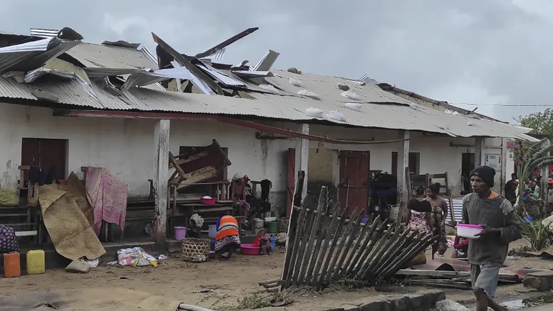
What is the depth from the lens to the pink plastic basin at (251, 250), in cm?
1132.8
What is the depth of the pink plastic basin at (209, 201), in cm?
1175.8
